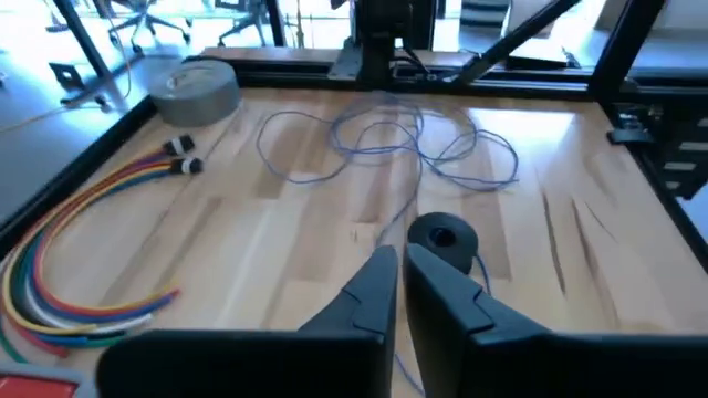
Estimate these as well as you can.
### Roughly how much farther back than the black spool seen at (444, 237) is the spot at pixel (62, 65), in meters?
About 2.286 m.

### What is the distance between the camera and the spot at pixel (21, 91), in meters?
About 2.550 m.

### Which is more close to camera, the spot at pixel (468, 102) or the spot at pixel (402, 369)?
The spot at pixel (402, 369).

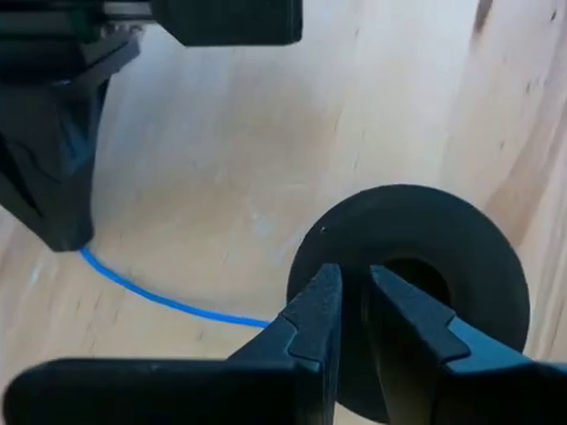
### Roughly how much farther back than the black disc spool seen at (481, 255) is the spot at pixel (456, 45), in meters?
About 0.039 m.

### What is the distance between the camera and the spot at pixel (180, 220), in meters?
About 0.153 m.

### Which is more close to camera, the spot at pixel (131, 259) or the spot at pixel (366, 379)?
The spot at pixel (366, 379).

